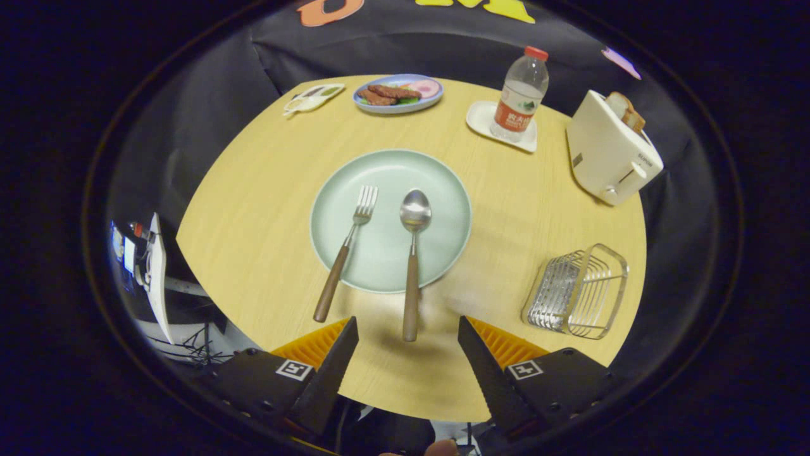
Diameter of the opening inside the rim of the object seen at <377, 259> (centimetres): 19
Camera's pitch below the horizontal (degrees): 69
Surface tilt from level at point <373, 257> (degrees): 3
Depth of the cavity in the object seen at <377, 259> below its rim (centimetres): 2
